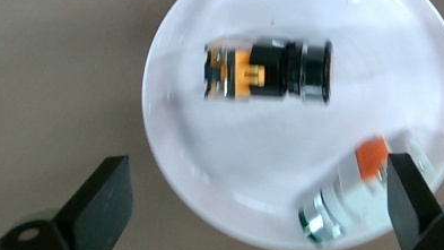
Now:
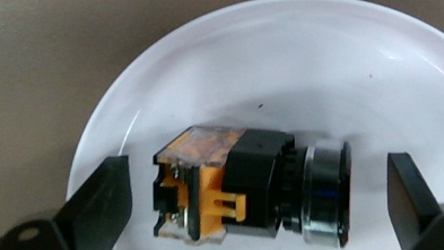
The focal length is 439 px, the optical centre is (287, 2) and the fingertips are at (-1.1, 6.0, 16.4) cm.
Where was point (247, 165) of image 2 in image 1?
[265, 51]
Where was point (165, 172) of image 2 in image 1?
[211, 58]
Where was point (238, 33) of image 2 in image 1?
out of view
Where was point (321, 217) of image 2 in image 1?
[312, 84]
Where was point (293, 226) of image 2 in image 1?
[294, 92]
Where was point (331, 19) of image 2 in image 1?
out of view
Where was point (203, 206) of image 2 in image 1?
[237, 76]
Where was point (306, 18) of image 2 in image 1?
out of view
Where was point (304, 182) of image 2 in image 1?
[301, 64]
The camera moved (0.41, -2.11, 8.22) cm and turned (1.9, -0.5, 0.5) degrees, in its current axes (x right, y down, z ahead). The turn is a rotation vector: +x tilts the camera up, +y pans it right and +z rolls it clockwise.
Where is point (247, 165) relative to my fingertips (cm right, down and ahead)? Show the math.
Same point in image 1: (265, 51)
Lens distortion: small
With the camera's turn undone = (265, 51) rotated by (-1.9, 0.5, -0.5) degrees = (269, 66)
Parallax in y = 66 - 165 = -99 px
Pixels from centre = 66 - 2 = 64 px
Depth = (focal length * move down - pixels from centre * move ahead) / parallax = (439 * (-2.11) - 64 * 8.22) / (-99) = (-926.29 - 526.08) / (-99) = -1452.37 / (-99) = 14.7 cm
Right of the camera = (x - centre x) * depth / focal length = (247 - 287) * 14.7 / 439 = -1.3 cm
Down from the camera = (y - centre y) * depth / focal length = (165 - 2) * 14.7 / 439 = 5.5 cm
Offset = (right, down, depth) - fingertips = (-1.3, 5.5, 14.7) - (-1.1, 6.0, 16.4) = (-0.2, -0.5, -1.7) cm
Between the fingers? yes
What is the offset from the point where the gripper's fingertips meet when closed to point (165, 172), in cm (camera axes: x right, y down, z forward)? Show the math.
Same point in image 1: (211, 58)
Lens distortion: small
With the camera's turn undone = (211, 58) rotated by (-1.9, 0.5, -0.5) degrees = (215, 73)
Parallax in y = 73 - 172 = -99 px
Pixels from centre = 73 - 2 = 71 px
Depth = (focal length * move down - pixels from centre * move ahead) / parallax = (439 * (-2.11) - 71 * 8.22) / (-99) = (-926.29 - 583.62) / (-99) = -1509.91 / (-99) = 15.3 cm
Right of the camera = (x - centre x) * depth / focal length = (165 - 287) * 15.3 / 439 = -4.3 cm
Down from the camera = (y - centre y) * depth / focal length = (172 - 2) * 15.3 / 439 = 5.9 cm
Offset = (right, down, depth) - fingertips = (-4.3, 5.9, 15.3) - (-1.1, 6.0, 16.4) = (-3.2, -0.1, -1.1) cm
Between the fingers? maybe
